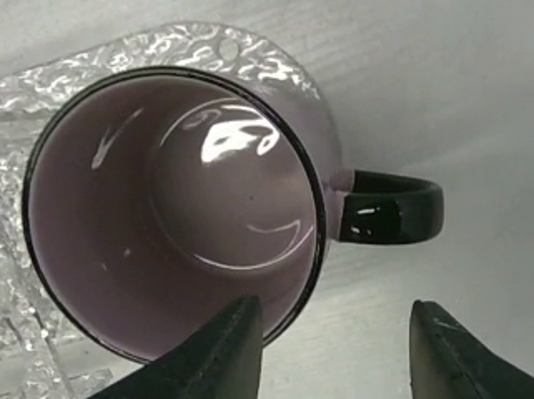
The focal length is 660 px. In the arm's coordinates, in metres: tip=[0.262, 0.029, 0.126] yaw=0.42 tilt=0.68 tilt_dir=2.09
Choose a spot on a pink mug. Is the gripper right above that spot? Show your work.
Pink mug: at (188, 190)
Where the gripper would land: (362, 217)
Offset right in the picture ≈ -0.069 m
Offset up in the picture ≈ 0.011 m
Picture right, in the arm's axes = (cos(yaw), sin(yaw)) = (cos(0.42), sin(0.42)) = (0.913, 0.408)
Picture up, in the arm's axes = (-sin(yaw), cos(yaw)) = (-0.408, 0.913)
Move = offset right × picture right + offset up × picture up = -0.069 × (0.913, 0.408) + 0.011 × (-0.408, 0.913) = (-0.067, -0.018) m
New position = tip + move = (0.262, 0.029) + (-0.067, -0.018) = (0.195, 0.011) m
Distance to move = √((-0.067)² + (-0.018)²) = 0.069 m
Lined up (within 0.02 m)? 0.069 ≥ 0.02, so no
